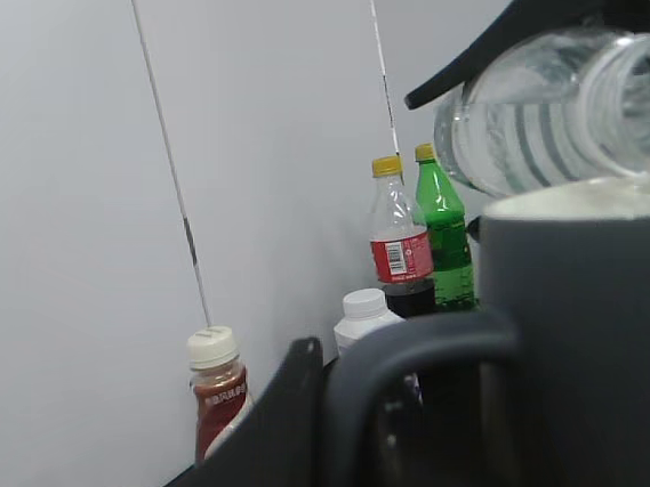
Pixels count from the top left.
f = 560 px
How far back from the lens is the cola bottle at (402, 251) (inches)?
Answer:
About 22.6 in from the camera.
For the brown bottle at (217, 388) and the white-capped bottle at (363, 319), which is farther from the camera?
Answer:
The white-capped bottle.
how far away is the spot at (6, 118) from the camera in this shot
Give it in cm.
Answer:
About 42.4 cm.
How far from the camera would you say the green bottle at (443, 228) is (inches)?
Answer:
It's about 25.2 in away.
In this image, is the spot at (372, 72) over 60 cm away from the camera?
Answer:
Yes
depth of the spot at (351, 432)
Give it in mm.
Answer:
Approximately 87 mm.
